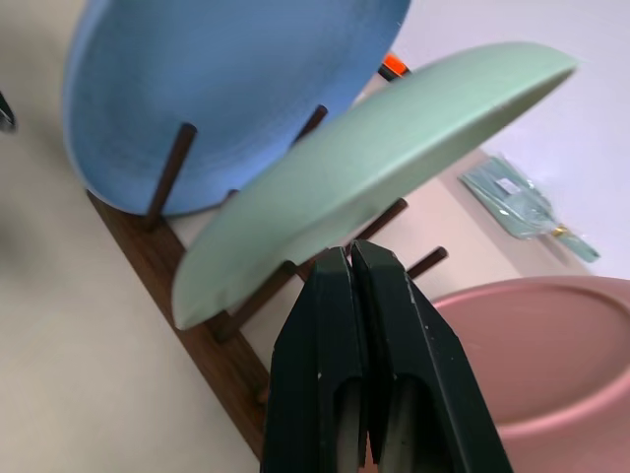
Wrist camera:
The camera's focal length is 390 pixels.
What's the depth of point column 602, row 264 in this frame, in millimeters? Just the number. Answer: 573
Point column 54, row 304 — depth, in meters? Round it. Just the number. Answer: 0.19
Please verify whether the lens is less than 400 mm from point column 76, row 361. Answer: Yes.
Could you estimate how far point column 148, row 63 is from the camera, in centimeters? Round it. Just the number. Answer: 17
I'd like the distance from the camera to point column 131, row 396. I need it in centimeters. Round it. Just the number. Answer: 18
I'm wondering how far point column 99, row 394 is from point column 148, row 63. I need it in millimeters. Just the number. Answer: 149
